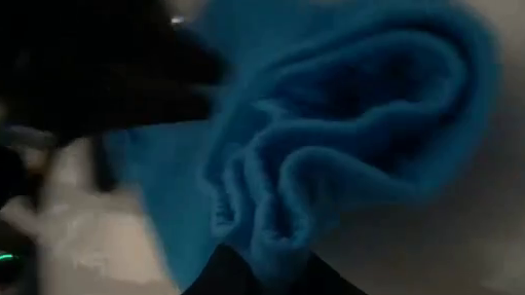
<question>From the fingertips, how would one move along the gripper's axes to arrive at the blue fabric at (342, 131)? [millimeters]</question>
<answer>20 millimeters right, 38 millimeters up and 9 millimeters back in the hand's frame.</answer>
